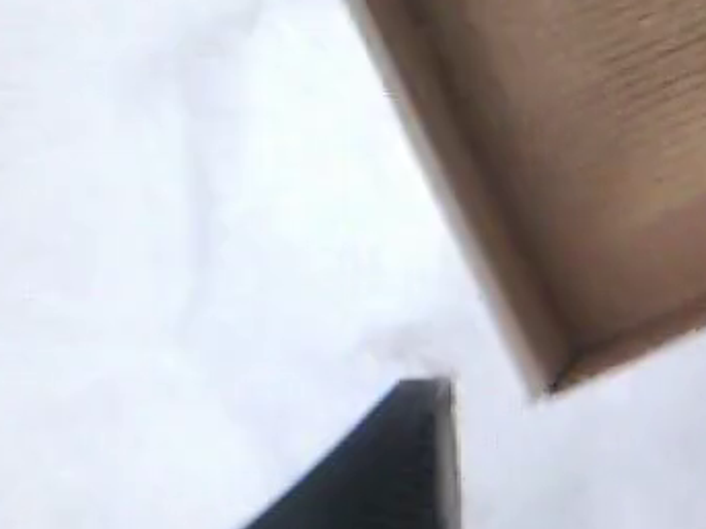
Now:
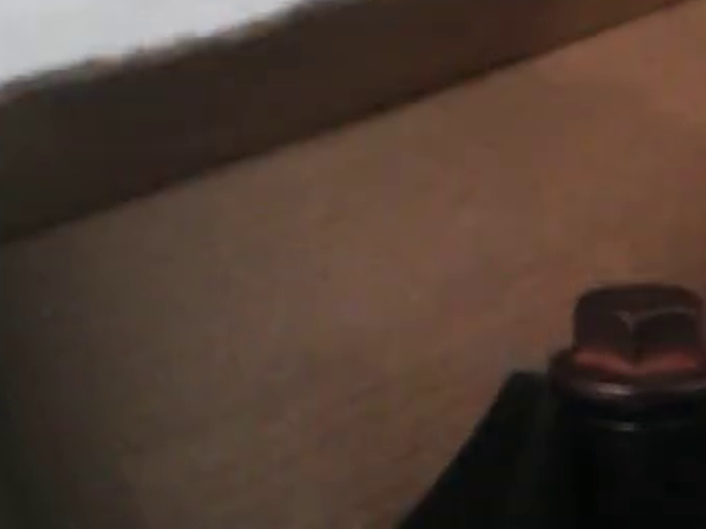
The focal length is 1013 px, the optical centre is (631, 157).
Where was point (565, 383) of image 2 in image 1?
on the gripper
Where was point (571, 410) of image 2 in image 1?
on the gripper
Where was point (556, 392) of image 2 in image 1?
on the gripper
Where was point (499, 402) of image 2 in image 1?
on the gripper
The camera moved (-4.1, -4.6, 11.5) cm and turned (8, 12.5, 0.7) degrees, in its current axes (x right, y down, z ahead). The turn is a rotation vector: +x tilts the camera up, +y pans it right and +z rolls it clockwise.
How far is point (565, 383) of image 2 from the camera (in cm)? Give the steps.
Same point in image 1: it moves with the camera, so can't triangulate
Estimated depth ≈ 10.5 cm
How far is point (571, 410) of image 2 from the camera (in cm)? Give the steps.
Same point in image 1: it moves with the camera, so can't triangulate
Estimated depth ≈ 10.4 cm
